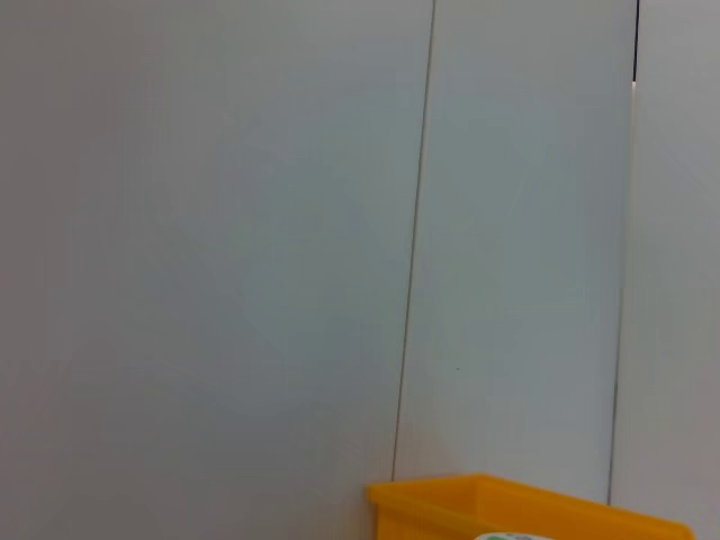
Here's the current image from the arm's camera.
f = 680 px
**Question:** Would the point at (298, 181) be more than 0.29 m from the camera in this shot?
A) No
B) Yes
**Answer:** B) Yes

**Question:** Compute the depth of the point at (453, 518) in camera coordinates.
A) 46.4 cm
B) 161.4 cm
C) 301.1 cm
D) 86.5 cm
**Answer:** A) 46.4 cm

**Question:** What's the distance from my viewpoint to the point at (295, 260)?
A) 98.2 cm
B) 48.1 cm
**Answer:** B) 48.1 cm

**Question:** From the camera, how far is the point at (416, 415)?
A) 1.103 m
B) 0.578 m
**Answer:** B) 0.578 m

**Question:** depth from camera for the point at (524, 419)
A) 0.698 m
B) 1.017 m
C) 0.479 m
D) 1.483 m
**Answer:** A) 0.698 m

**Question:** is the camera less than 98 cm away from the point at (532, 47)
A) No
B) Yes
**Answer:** B) Yes

